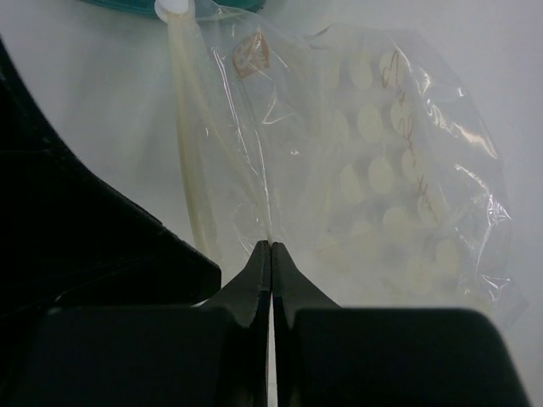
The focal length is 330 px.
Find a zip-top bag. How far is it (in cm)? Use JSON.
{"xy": [373, 161], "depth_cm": 29.4}
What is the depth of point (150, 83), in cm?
28.3
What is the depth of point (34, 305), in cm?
8.6
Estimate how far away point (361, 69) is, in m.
0.298
